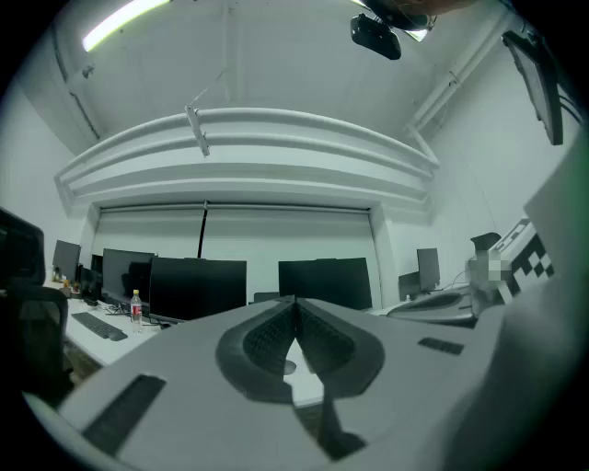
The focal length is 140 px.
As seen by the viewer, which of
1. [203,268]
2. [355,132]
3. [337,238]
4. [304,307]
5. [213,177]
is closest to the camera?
[304,307]

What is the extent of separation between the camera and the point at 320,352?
72 mm

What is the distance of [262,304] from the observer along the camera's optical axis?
0.313 feet

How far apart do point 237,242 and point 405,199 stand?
1999 millimetres

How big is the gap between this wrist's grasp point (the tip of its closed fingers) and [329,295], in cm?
65.4

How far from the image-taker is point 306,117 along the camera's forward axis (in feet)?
2.345

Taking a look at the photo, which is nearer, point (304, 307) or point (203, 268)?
point (304, 307)

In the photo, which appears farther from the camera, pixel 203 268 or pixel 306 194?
pixel 306 194

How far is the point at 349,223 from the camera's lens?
1398mm

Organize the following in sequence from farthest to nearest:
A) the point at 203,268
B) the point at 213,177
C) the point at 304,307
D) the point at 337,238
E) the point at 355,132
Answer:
the point at 337,238, the point at 213,177, the point at 355,132, the point at 203,268, the point at 304,307

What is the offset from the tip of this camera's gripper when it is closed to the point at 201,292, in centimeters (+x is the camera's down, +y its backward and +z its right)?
(22.1, -44.0, -44.3)

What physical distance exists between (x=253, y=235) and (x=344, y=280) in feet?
2.680

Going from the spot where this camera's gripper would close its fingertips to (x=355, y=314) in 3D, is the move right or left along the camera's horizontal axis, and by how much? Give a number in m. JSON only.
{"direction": "right", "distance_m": 0.030}

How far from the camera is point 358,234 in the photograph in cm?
138.1

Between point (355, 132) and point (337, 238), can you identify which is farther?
point (337, 238)

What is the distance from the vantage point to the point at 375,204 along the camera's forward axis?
1.396 meters

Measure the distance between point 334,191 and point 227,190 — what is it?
3.082ft

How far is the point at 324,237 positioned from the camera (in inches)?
50.97

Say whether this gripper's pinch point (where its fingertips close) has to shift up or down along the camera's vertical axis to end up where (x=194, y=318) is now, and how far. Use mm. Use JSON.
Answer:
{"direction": "down", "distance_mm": 344}

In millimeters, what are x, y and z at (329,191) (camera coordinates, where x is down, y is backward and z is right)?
(-384, -1223, 326)

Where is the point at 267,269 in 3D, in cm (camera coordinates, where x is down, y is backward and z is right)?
(30.1, -111.4, -22.3)

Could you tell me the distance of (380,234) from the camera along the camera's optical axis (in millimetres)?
1319

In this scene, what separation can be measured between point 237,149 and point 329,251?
1.246 m

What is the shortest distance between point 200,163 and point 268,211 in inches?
28.99

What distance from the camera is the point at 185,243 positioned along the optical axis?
3.446ft

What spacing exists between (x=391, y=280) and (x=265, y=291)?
116.0cm

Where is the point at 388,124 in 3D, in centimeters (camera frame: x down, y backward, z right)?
(-158.6, -147.2, 137.0)
